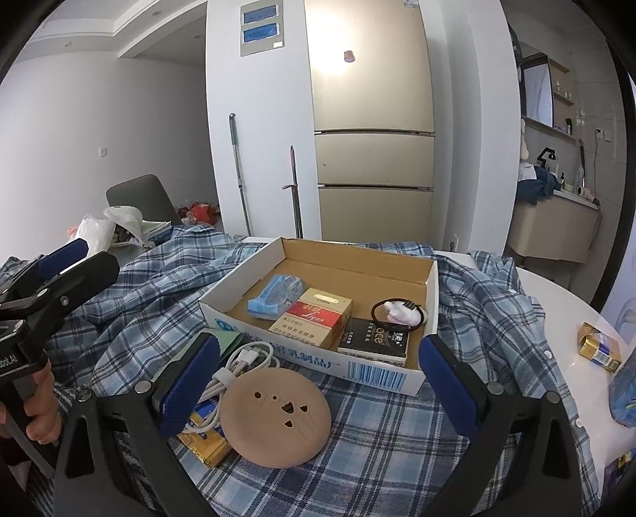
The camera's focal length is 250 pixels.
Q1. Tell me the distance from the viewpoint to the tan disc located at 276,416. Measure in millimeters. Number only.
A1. 149

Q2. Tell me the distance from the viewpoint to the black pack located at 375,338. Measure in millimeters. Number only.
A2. 218

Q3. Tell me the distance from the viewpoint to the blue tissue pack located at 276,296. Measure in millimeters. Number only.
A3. 276

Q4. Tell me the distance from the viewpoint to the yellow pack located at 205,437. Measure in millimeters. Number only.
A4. 135

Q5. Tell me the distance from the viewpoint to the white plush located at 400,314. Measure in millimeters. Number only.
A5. 237

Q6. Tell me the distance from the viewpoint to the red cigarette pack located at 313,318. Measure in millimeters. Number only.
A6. 245

